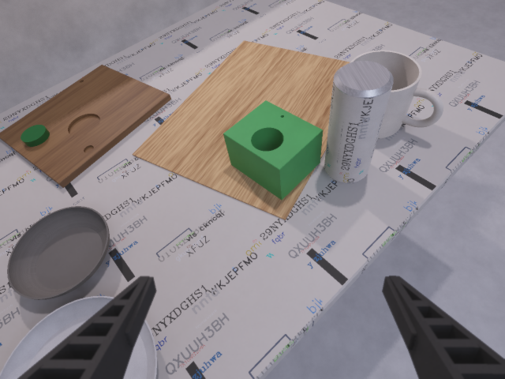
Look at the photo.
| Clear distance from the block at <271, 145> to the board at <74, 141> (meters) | 0.18 |
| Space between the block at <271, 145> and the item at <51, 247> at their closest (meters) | 0.16 |
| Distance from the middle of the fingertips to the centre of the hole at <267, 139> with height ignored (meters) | 0.21 |
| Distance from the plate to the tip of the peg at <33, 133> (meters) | 0.01 |
